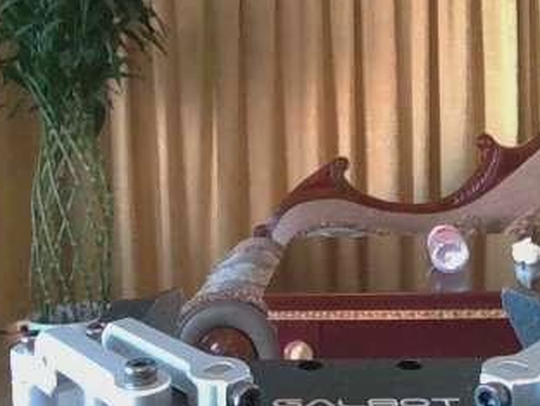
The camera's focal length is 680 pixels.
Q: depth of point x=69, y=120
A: 2.57 m
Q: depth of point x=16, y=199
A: 3.36 m
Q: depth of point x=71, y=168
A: 2.56 m
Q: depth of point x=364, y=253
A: 1.33 m
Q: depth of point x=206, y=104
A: 3.23 m
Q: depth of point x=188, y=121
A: 3.25 m
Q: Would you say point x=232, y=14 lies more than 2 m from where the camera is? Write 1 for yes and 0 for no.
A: 1
